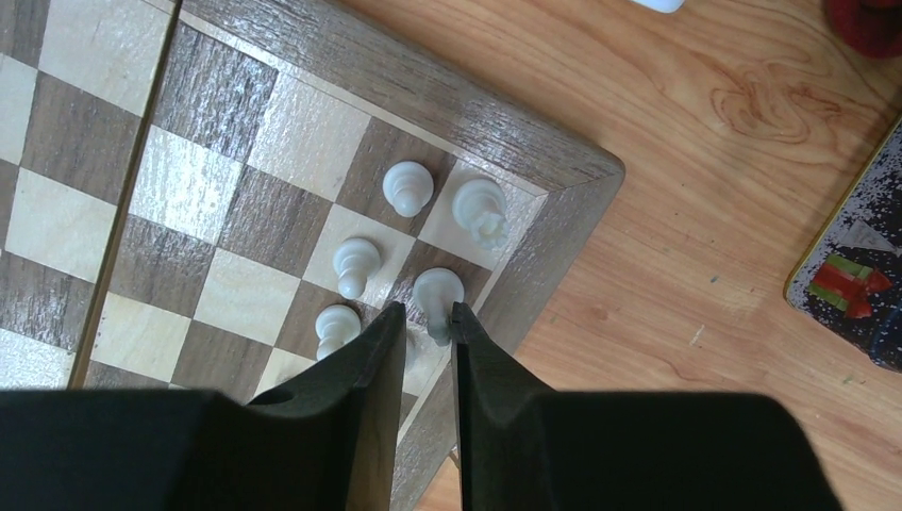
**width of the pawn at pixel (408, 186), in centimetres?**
1.6

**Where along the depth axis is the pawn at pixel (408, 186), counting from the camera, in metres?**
0.142

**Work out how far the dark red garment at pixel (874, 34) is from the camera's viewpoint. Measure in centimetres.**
14.8

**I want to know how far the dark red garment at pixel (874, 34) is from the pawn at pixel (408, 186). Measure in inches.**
6.3

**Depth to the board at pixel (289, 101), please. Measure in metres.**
0.135

